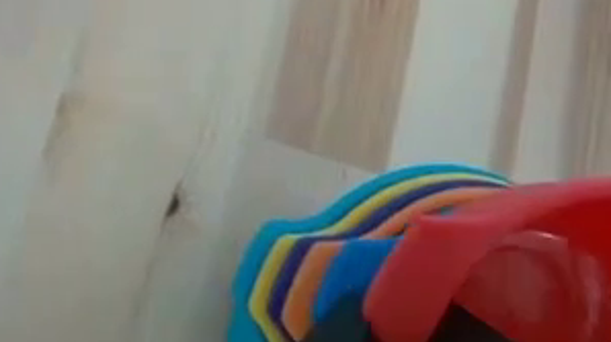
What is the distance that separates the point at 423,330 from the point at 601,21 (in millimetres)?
200

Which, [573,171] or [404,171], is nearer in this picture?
[404,171]

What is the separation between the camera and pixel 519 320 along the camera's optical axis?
11.6cm

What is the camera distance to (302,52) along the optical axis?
0.196 meters

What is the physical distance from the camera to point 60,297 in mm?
157

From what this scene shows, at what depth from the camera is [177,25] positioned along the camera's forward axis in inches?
7.20

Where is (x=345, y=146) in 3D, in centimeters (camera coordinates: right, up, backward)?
(1.2, 0.7, -19.4)

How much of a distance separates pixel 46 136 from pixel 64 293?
0.127 ft

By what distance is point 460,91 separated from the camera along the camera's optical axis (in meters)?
0.214

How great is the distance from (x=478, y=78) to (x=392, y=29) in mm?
34

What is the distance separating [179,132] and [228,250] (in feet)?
0.111

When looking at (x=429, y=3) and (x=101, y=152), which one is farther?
(x=429, y=3)

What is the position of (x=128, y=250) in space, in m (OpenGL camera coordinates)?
(-0.044, -0.020, -0.165)

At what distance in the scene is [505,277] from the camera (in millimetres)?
115

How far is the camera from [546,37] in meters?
0.233

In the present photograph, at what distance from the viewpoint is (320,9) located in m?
0.201

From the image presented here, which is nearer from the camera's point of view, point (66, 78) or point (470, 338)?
point (470, 338)
